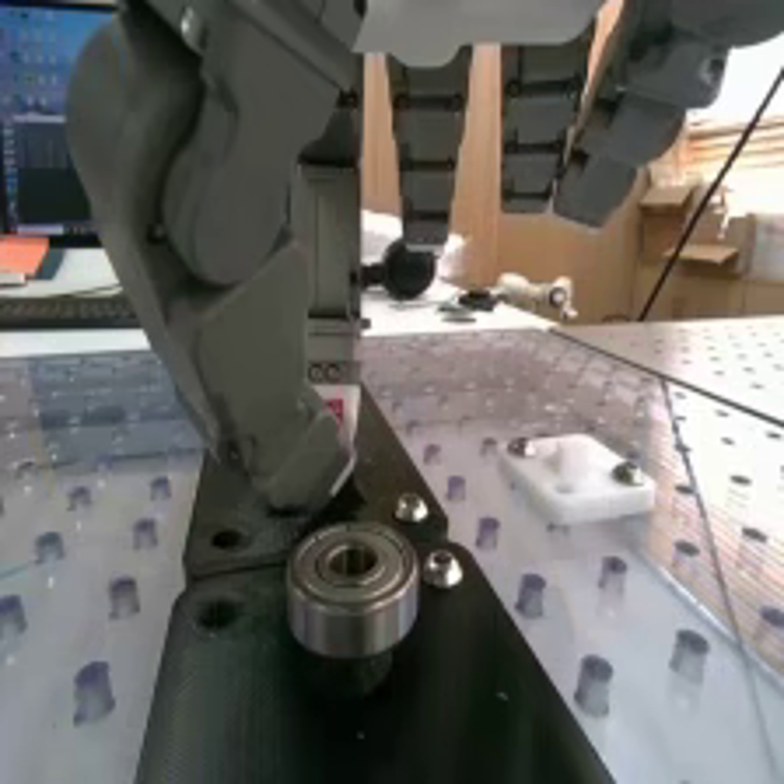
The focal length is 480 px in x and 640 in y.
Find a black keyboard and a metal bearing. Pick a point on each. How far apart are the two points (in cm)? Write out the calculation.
Black keyboard: at (43, 313), depth ≈ 74.5 cm
Metal bearing: at (351, 589), depth ≈ 8.0 cm
Offset in the image plane ≈ 55.9 cm
Depth offset = 74.5 − 8.0 = 66.5 cm
Distance = √(offset in the image plane² + depth offset²) = √(55.9² + 66.5²) = 86.9 cm
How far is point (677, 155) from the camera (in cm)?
307.9
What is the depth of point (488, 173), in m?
2.664
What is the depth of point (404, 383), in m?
0.271
